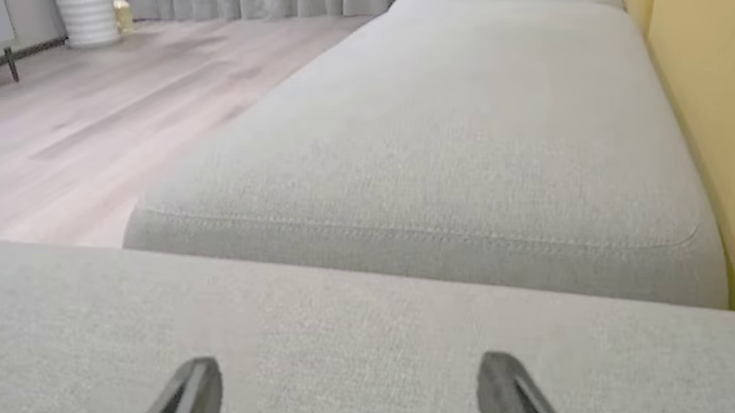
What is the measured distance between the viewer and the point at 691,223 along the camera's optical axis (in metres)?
0.54

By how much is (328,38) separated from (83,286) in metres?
2.98

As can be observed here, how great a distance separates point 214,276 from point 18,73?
9.922ft

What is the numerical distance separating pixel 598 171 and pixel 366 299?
1.032 ft

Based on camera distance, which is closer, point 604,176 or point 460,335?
point 460,335

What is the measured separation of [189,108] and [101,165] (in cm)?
54.5

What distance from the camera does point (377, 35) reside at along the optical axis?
1.19 m

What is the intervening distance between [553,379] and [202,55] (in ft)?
9.92

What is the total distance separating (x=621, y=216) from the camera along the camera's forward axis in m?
0.54

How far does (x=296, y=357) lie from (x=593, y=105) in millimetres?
560

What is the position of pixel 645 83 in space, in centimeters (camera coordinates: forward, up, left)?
(87.8, 15.5, -35.8)

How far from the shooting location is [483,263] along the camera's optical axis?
529 millimetres

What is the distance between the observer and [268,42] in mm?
3295

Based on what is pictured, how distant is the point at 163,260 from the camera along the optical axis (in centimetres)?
45.1

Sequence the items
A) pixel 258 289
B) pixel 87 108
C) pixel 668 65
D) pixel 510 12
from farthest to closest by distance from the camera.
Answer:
pixel 87 108
pixel 510 12
pixel 668 65
pixel 258 289

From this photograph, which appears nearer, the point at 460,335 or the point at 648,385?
the point at 648,385

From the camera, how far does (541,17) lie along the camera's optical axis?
1225 millimetres

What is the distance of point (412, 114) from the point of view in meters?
0.72

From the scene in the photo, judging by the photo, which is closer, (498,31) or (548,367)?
(548,367)

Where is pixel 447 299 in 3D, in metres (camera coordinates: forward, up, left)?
(0.369, -0.054, -0.046)

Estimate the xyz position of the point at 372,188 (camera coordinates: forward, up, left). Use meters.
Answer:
(0.591, 0.015, -0.003)

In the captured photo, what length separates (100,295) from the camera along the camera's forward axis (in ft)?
1.27

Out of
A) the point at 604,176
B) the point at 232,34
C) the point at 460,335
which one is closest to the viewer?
the point at 460,335
